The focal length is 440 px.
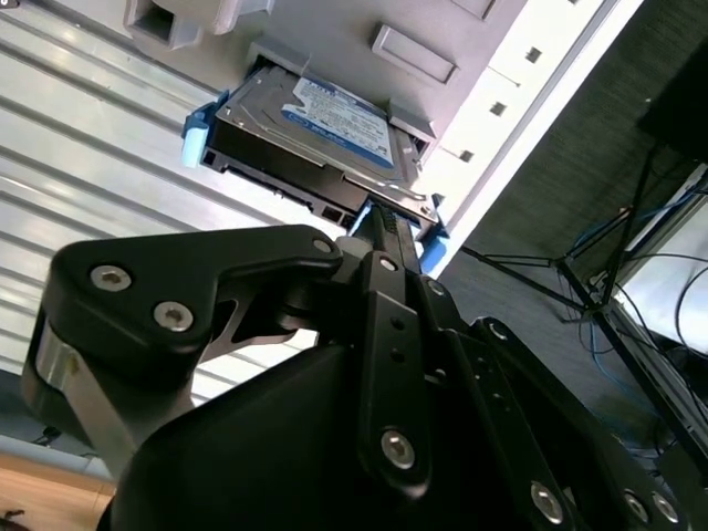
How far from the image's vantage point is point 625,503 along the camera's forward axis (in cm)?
7.5

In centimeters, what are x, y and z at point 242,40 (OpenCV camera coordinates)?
(-7.2, -14.5, 28.3)

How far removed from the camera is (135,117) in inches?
12.44

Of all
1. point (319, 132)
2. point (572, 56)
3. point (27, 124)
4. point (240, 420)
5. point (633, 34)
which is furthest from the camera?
point (633, 34)

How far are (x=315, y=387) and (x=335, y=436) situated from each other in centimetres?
1.0

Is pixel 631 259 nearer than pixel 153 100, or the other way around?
pixel 153 100

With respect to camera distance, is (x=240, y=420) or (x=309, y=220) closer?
(x=240, y=420)

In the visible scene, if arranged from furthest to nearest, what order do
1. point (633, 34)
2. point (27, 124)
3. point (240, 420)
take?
point (633, 34) > point (27, 124) > point (240, 420)

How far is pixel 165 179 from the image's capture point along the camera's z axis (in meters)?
0.341

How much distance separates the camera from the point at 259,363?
44.3 cm

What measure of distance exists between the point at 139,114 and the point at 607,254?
1.299 meters

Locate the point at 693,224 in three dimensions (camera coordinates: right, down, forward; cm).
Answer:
(84.9, -9.7, 108.0)

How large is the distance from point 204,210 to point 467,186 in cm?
21.1

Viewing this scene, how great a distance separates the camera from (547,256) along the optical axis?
1288 millimetres

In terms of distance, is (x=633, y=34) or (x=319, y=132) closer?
(x=319, y=132)

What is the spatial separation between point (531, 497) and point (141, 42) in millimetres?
329

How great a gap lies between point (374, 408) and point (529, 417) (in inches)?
1.92

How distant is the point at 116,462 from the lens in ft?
0.222

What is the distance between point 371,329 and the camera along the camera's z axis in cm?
8.8

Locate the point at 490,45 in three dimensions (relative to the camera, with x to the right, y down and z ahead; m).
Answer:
(0.089, -0.139, 0.279)

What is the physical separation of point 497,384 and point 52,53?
0.352 m

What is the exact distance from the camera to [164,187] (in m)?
0.345

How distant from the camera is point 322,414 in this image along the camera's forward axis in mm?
72
